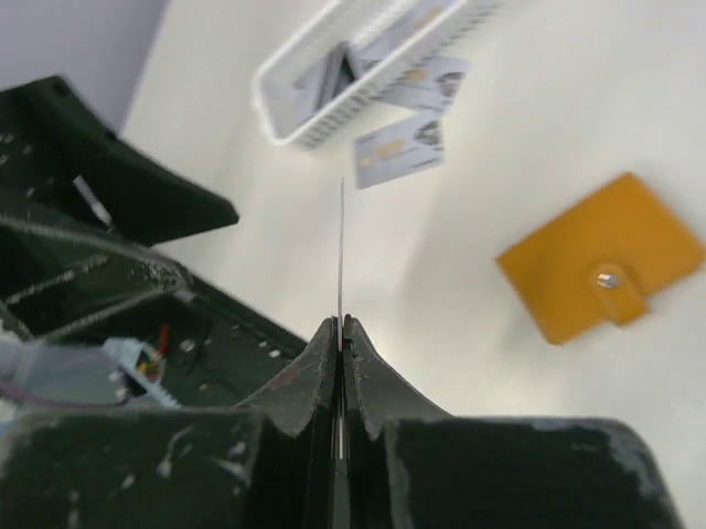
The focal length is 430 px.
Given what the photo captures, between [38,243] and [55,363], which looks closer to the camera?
[38,243]

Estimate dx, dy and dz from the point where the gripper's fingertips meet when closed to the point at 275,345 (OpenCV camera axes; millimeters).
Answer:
(-73, 56, 280)

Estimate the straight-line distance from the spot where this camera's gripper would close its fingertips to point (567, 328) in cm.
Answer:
19.8

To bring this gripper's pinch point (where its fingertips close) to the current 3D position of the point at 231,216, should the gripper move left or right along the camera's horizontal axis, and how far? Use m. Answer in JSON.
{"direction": "left", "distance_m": 0.062}

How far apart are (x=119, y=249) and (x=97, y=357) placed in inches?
19.52

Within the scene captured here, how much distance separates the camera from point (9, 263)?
0.185 m

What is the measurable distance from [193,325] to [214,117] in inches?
10.17

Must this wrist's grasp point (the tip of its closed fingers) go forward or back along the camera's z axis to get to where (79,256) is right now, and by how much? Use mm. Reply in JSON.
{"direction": "forward", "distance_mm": 34}

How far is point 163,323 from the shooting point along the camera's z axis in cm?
51.3

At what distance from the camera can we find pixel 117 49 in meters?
0.677

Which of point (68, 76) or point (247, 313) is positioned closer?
point (247, 313)

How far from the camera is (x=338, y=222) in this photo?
413 mm

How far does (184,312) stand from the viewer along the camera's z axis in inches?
19.62

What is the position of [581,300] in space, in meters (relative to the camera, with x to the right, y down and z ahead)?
(0.150, 0.021, 0.281)

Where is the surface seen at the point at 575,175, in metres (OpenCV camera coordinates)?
(0.161, -0.067, 0.310)

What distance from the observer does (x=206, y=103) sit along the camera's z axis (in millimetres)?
549

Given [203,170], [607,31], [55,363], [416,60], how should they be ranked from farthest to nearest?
[55,363], [203,170], [416,60], [607,31]

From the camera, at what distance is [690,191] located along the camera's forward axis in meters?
0.273

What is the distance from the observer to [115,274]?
187 mm

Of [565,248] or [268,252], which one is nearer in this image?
[565,248]

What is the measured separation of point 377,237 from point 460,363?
13.0cm

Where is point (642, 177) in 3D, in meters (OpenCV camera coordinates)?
(0.195, -0.061, 0.288)

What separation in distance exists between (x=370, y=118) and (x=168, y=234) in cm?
24.0

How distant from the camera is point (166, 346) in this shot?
507 mm

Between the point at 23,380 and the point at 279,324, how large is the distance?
20.38 inches

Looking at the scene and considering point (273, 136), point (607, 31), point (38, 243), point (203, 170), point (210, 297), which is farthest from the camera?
point (203, 170)

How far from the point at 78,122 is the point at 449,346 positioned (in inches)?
11.12
